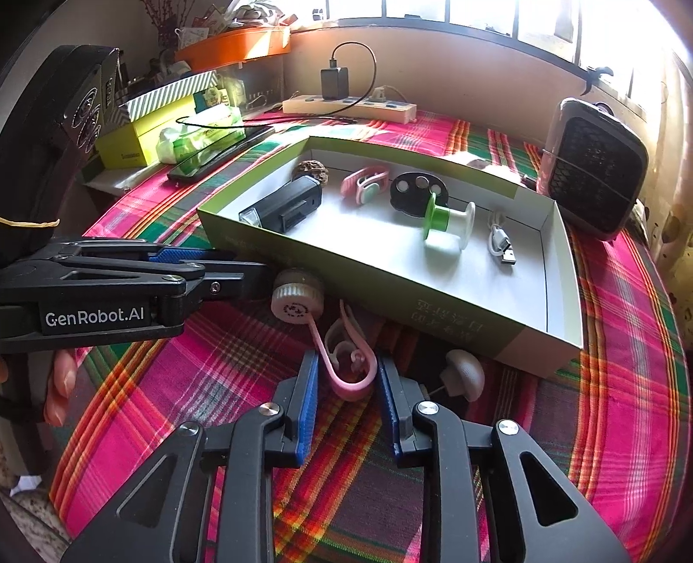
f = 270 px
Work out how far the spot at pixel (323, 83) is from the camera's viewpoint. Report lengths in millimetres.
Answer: 400 mm
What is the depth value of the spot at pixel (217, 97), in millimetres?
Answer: 464 mm
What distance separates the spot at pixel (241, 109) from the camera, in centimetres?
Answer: 48.1 cm
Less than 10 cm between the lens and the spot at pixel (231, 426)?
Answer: yes
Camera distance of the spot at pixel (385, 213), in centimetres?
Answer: 20.3 cm
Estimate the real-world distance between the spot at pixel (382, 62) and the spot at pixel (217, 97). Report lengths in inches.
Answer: 15.0 in
